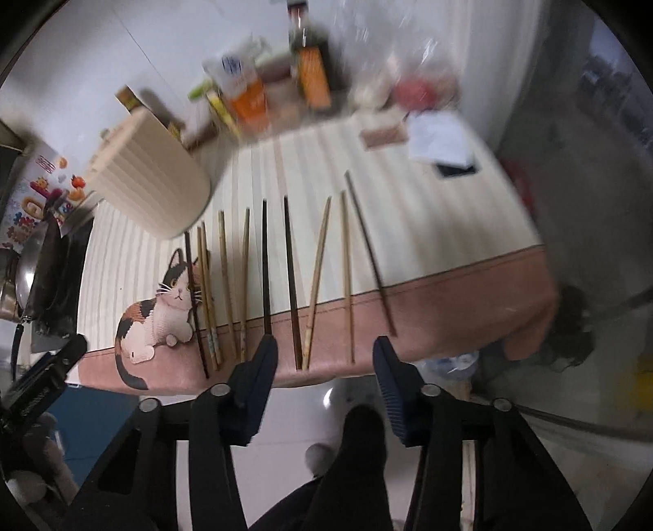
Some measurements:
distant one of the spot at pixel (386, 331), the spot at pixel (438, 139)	The spot at pixel (438, 139).
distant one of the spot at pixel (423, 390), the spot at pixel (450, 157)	The spot at pixel (450, 157).
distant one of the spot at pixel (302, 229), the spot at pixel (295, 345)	The spot at pixel (302, 229).
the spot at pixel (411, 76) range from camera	0.312 m.
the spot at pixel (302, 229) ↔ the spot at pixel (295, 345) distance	0.163 m.
